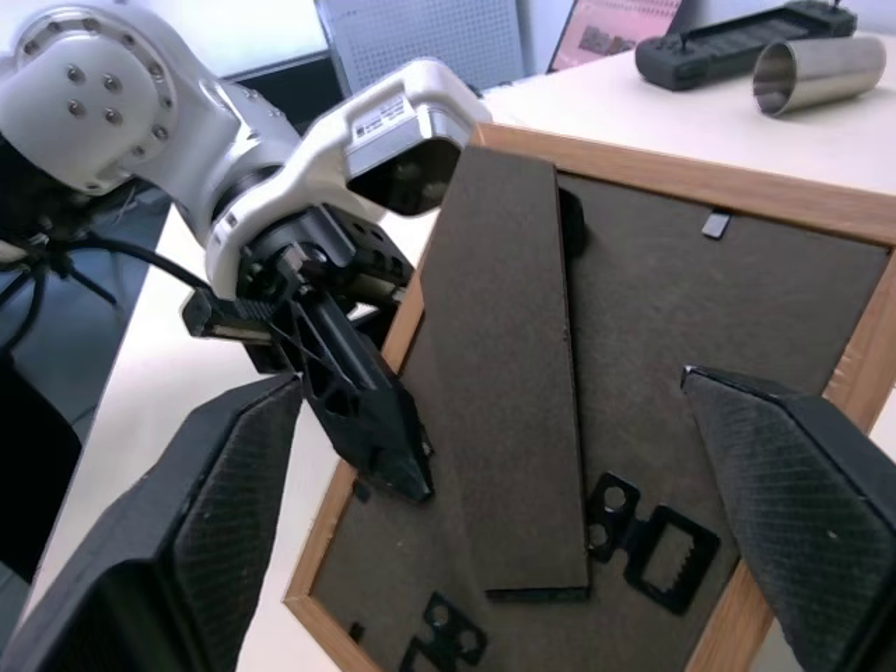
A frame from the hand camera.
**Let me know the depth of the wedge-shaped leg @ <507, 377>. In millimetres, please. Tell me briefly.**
The camera is separated from the wedge-shaped leg @ <507, 377> by 129 millimetres.

